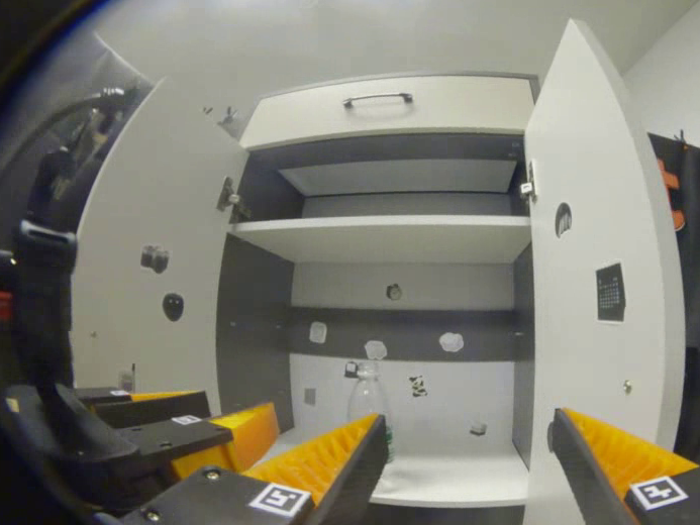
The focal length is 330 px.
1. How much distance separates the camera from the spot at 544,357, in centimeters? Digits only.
31.2
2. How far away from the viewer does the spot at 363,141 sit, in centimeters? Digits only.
47.7
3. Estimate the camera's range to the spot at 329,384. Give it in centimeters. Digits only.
70.2
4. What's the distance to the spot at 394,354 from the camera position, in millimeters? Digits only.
678
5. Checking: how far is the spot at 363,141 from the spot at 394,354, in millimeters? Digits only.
491
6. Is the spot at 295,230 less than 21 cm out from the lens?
No.
